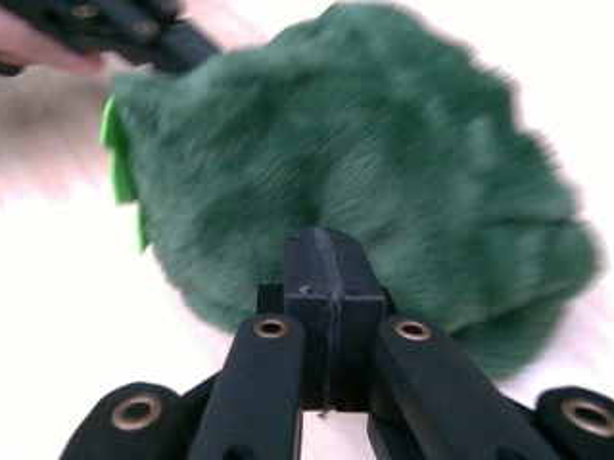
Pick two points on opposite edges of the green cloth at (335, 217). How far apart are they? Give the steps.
Real span ≈ 13.3 cm
Endpoints: (168, 272), (542, 151)
Span in pixels = √((542 - 168)² + (272 - 151)²) = 393 px
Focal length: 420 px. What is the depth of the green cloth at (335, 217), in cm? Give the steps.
Depth = focal length × real span / span in pixels = 420 × 13.3 / 393 = 14.2 cm
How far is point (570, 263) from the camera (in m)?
0.125
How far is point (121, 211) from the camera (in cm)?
20.6
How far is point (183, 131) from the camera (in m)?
0.134
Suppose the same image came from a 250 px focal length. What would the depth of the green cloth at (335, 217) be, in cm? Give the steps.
Depth = focal length × real span / span in pixels = 250 × 13.3 / 393 = 8.5 cm
